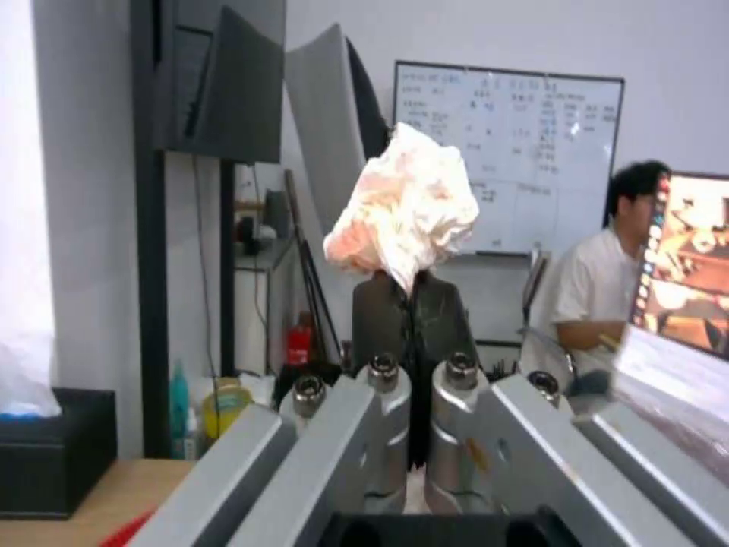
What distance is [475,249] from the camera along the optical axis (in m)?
2.764

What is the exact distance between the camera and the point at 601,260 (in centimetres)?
162.3

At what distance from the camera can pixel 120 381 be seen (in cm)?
77.0

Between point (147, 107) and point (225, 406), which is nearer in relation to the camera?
point (147, 107)

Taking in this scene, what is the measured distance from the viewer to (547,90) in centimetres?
255.5

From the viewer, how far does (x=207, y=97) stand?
750mm

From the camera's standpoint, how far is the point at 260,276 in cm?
173.9

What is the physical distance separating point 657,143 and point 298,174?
2.622 metres

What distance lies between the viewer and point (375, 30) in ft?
8.589

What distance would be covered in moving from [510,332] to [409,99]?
161.0 centimetres

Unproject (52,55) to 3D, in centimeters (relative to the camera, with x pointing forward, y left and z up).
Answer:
(56.2, 48.0, 25.2)

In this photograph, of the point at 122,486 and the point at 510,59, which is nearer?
the point at 122,486

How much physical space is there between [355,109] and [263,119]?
0.395 metres

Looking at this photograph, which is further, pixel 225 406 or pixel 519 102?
pixel 519 102

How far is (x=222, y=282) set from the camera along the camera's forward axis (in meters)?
1.303

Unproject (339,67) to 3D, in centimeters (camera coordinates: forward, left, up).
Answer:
(135.3, 9.3, 56.8)

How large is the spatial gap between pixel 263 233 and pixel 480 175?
155.0 cm
